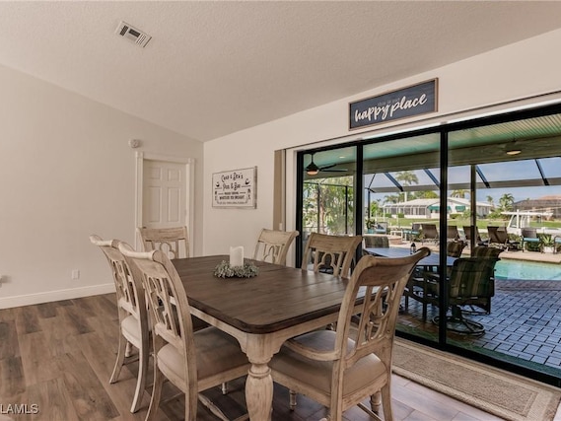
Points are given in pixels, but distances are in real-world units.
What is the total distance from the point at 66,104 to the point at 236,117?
2.27m

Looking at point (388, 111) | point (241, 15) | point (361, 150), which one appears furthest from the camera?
point (361, 150)

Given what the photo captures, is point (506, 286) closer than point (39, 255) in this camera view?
Yes

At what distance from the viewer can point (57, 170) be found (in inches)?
168

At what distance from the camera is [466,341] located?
2.63 meters

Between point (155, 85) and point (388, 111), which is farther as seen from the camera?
point (155, 85)

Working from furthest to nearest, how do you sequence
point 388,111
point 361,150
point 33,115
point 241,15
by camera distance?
point 33,115
point 361,150
point 388,111
point 241,15

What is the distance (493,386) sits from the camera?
2153 millimetres

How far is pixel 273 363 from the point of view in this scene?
1.55 m

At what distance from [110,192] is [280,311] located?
4.11m

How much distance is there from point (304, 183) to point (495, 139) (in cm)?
210

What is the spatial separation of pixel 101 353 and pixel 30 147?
2.92m

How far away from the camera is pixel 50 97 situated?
13.8 feet

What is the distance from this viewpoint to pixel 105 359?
8.58 feet

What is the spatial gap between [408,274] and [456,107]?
5.40 ft

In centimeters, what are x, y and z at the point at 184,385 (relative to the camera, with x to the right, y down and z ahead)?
(-43, 79, 146)

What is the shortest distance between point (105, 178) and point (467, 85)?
454 centimetres

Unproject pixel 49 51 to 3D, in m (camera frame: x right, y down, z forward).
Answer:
(-2.43, -1.67, 3.40)

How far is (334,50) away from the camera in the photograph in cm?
255

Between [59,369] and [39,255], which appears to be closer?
[59,369]

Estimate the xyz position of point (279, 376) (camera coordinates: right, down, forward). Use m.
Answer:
(0.00, 0.78, 1.50)

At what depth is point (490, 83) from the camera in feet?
7.44

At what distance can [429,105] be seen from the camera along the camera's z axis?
2.58 m
